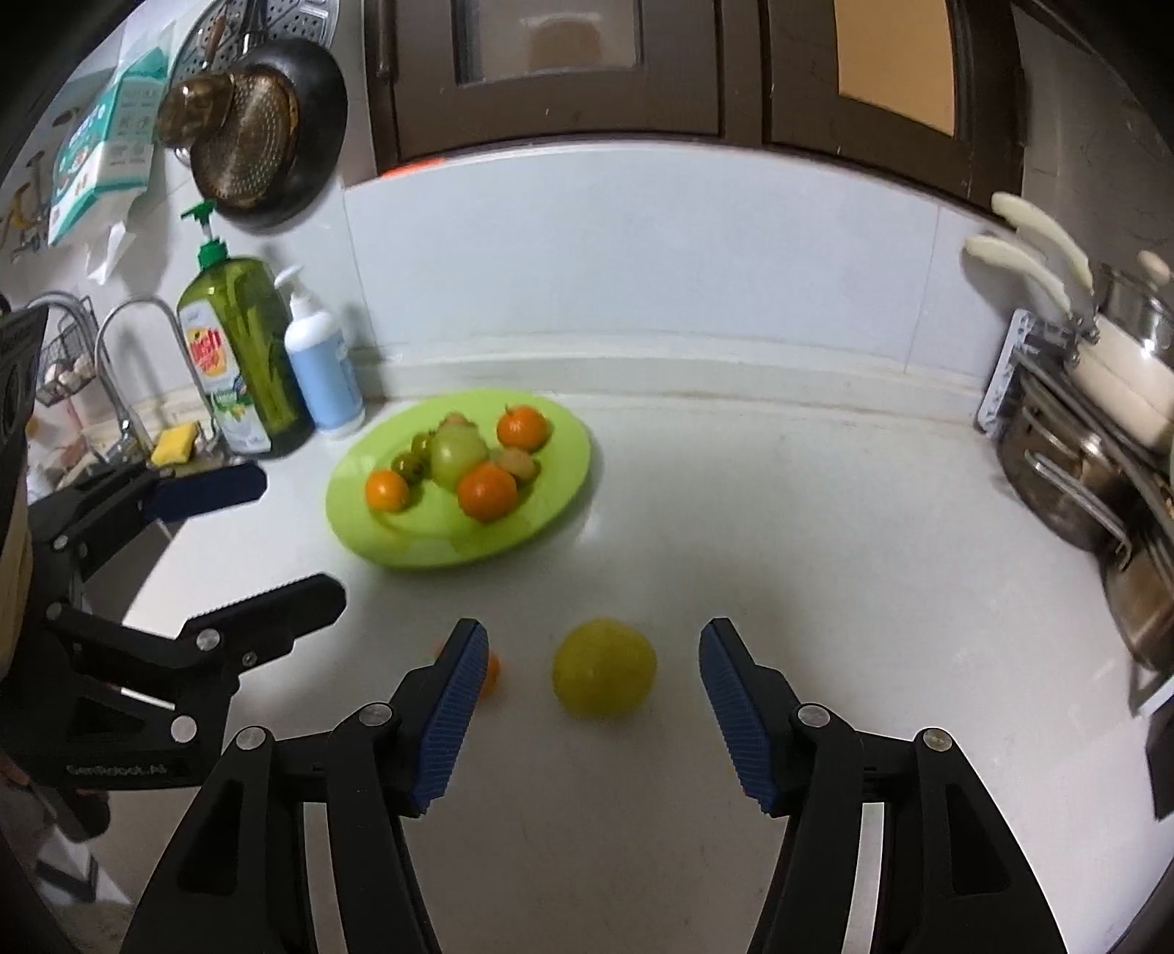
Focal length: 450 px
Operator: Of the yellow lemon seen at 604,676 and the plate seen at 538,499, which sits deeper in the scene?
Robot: The plate
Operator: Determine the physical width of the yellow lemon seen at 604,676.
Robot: ~2.0 inches
